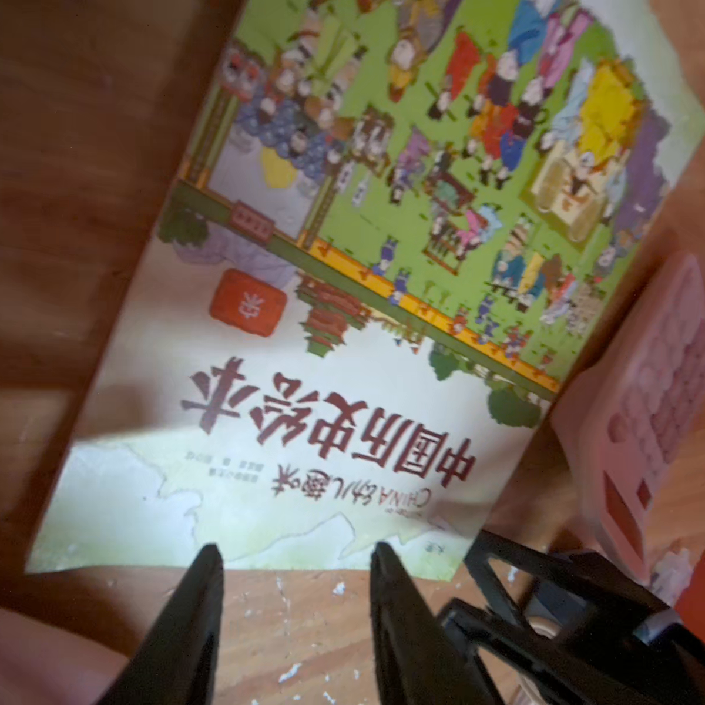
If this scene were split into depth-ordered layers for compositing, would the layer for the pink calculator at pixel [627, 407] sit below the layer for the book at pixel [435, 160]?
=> yes
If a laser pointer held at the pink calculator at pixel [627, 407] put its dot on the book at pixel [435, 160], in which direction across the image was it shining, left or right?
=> left
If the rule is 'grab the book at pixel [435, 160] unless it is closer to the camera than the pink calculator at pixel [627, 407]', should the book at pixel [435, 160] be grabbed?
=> no
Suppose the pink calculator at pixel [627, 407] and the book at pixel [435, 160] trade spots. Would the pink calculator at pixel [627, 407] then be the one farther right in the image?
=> no
